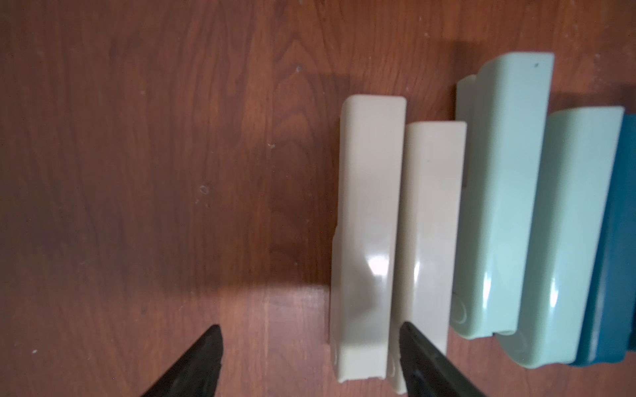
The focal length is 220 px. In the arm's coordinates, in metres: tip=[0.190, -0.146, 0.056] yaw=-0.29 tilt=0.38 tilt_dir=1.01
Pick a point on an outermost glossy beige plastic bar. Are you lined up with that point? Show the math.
Outermost glossy beige plastic bar: pixel (372, 119)
Where the gripper would land: (307, 279)
Offset right in the picture: about 0.027 m
Offset up in the picture: about 0.083 m
Picture right, in the arm's axes = (cos(yaw), sin(yaw)) = (cos(-0.29), sin(-0.29)) = (0.958, -0.286)
Picture up, in the arm's axes = (-sin(yaw), cos(yaw)) = (0.286, 0.958)
Move = offset right * picture right + offset up * picture up = 0.027 * (0.958, -0.286) + 0.083 * (0.286, 0.958) = (0.050, 0.072) m
Goal = tip + move = (0.190, -0.146) + (0.050, 0.072) = (0.240, -0.074) m
Distance to move = sqrt(0.050^2 + 0.072^2) = 0.088 m
Lined up (within 0.02 m)? 0.088 >= 0.02, so no
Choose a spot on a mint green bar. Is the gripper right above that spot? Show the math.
Mint green bar: pixel (502, 97)
Where the gripper would land: (307, 279)
Offset right in the picture: about 0.093 m
Offset up in the picture: about 0.094 m
Picture right, in the arm's axes = (cos(yaw), sin(yaw)) = (cos(-0.29), sin(-0.29)) = (0.958, -0.286)
Picture up, in the arm's axes = (-sin(yaw), cos(yaw)) = (0.286, 0.958)
Move = offset right * picture right + offset up * picture up = 0.093 * (0.958, -0.286) + 0.094 * (0.286, 0.958) = (0.116, 0.063) m
Goal = tip + move = (0.190, -0.146) + (0.116, 0.063) = (0.306, -0.083) m
Distance to move = sqrt(0.116^2 + 0.063^2) = 0.132 m
Lined up (within 0.02 m)? 0.132 >= 0.02, so no
